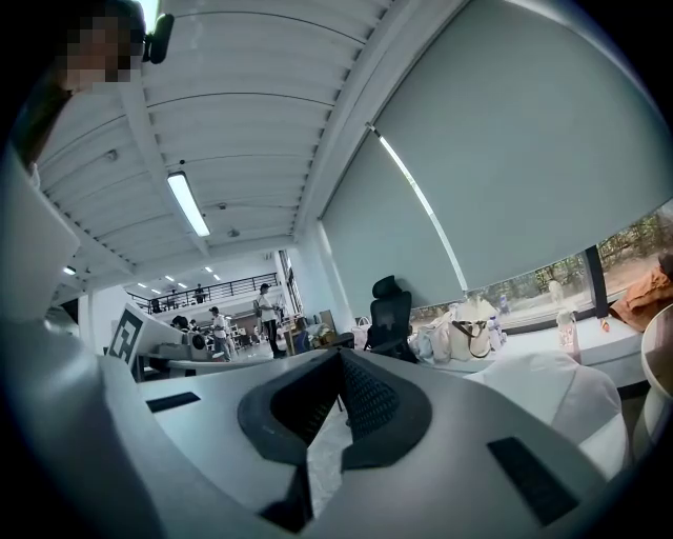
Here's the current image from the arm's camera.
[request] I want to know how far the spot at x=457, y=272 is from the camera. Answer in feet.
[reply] Somewhere near 3.2 ft.
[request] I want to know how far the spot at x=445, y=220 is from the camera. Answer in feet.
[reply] Somewhere near 3.2 ft.
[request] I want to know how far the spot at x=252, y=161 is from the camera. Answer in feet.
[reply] Somewhere near 5.3 ft.
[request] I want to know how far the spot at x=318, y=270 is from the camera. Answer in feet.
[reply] Somewhere near 9.2 ft.
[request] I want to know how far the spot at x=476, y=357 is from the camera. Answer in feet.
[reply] Somewhere near 2.4 ft.
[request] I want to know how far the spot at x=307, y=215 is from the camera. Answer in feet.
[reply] Somewhere near 9.3 ft.
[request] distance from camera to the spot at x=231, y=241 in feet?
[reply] About 9.8 ft.
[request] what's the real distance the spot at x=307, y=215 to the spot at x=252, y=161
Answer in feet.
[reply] Roughly 4.4 ft.
